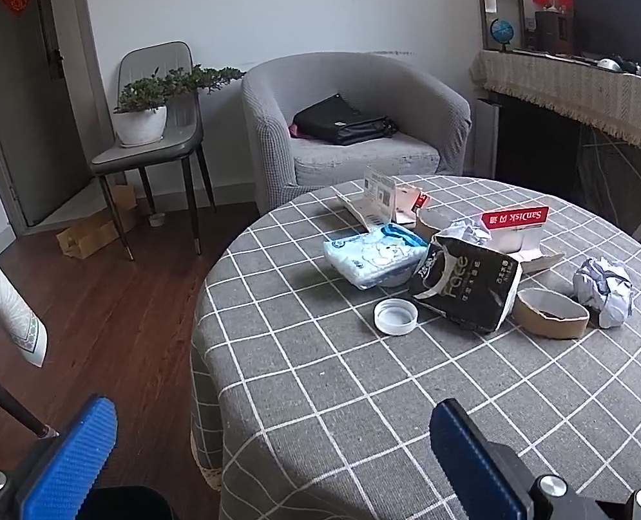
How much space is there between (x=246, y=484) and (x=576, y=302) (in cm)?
29.3

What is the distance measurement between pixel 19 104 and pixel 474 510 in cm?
275.8

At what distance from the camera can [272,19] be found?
146.6 centimetres

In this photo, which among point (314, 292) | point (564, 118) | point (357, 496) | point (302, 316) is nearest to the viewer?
point (357, 496)

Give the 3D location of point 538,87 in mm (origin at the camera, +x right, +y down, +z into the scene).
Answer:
(800, -625, 1173)

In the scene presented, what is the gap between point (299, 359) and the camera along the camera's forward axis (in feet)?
0.839

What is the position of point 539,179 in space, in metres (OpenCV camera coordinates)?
(1.003, -0.374, 1.584)

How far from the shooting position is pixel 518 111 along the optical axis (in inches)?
56.74

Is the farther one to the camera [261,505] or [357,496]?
[261,505]

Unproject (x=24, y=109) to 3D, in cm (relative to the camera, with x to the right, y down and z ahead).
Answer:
(-181.5, -101.2, 185.5)

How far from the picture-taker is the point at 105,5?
133.6 cm

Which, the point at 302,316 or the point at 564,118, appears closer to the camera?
the point at 302,316

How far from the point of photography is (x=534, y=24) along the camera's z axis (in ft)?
4.755

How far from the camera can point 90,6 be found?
1323 millimetres

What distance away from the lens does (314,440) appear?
0.199m

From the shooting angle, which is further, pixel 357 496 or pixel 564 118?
pixel 564 118

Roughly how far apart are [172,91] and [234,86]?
31.6cm

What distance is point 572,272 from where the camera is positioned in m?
0.325

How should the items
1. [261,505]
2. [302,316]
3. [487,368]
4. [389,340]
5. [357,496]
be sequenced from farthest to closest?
1. [302,316]
2. [389,340]
3. [487,368]
4. [261,505]
5. [357,496]

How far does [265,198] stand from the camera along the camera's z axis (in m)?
1.226

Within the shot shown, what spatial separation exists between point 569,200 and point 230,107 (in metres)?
1.629

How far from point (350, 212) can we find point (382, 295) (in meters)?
0.162

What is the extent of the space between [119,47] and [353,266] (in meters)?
1.773
